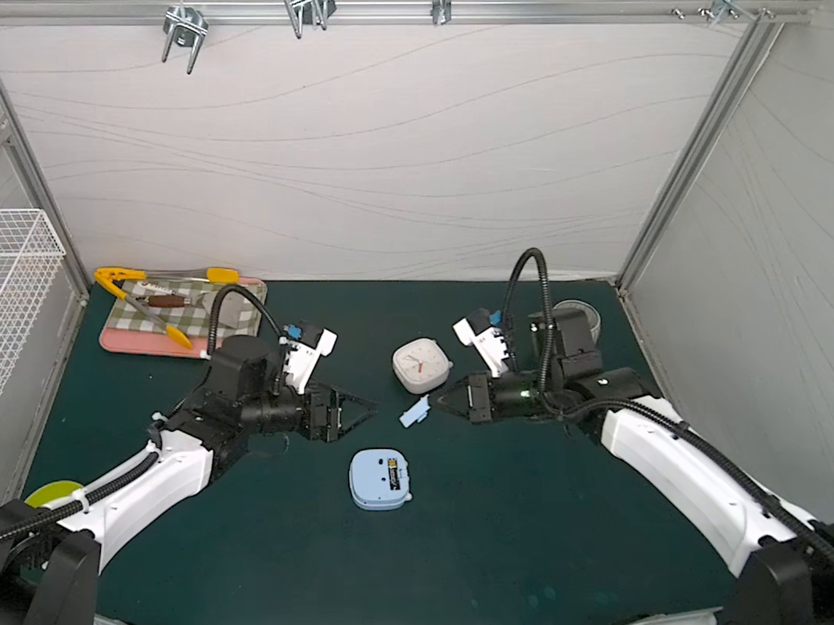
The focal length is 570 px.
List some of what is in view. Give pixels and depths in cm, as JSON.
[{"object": "white alarm clock back up", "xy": [422, 364], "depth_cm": 106.3}]
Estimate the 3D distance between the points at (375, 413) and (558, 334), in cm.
24.9
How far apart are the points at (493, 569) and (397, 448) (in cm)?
23.3
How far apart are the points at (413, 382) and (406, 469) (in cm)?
17.4
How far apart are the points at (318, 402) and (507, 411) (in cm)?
24.0
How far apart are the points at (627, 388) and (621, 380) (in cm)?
1.4
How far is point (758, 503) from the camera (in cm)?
46.8
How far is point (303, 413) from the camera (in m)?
0.731
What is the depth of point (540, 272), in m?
0.648
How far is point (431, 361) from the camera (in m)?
1.068
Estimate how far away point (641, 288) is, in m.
1.241
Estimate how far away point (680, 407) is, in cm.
109.7
